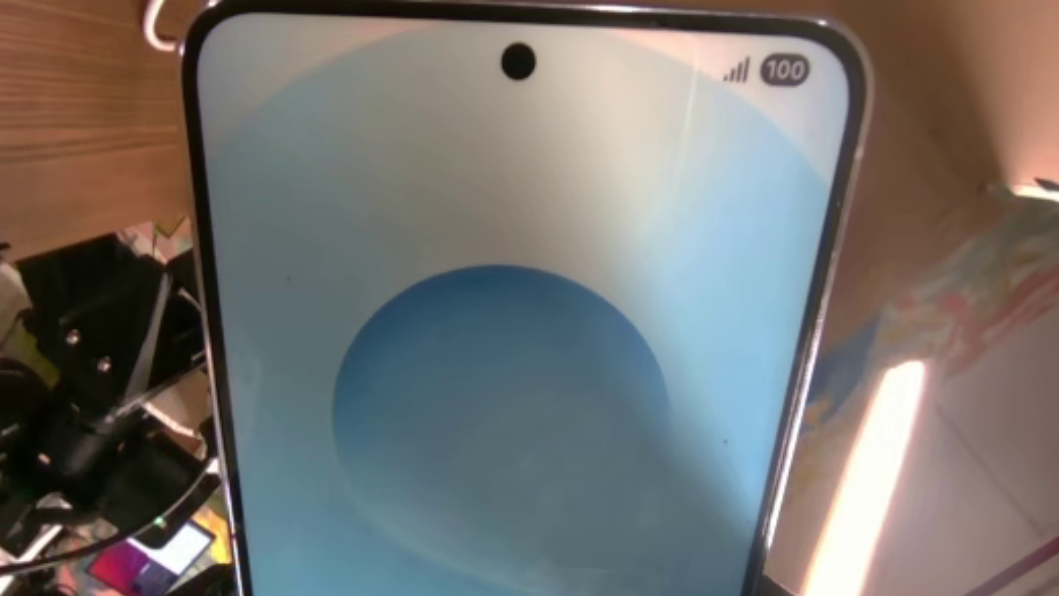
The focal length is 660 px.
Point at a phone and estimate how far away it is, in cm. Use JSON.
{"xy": [523, 190], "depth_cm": 7.0}
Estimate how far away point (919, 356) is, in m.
1.73
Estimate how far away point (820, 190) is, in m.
0.07
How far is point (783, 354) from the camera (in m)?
0.07
